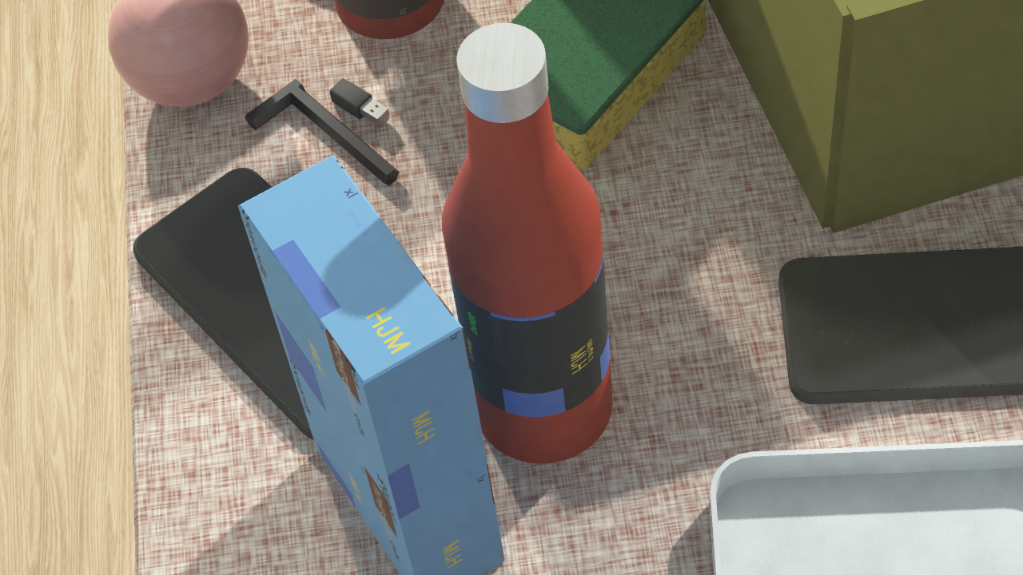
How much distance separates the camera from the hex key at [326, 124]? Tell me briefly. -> 940 mm from the camera.
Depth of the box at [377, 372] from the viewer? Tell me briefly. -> That's 656 mm.
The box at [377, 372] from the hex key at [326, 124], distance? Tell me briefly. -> ~306 mm
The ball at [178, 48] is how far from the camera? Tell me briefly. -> About 912 mm from the camera.
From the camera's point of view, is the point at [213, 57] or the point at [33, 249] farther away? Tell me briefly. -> I'd go with the point at [33, 249].
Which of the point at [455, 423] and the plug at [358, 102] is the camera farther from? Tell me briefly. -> That would be the plug at [358, 102].
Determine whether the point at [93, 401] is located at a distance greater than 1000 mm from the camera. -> Yes.
